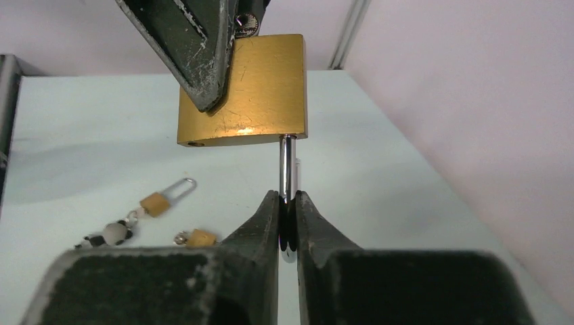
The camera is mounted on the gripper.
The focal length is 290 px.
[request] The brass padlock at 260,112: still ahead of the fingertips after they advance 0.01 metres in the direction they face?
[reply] yes
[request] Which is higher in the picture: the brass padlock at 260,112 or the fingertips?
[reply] the brass padlock at 260,112
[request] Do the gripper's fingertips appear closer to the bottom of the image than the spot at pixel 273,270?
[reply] no
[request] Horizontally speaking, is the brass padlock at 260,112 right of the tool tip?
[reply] no
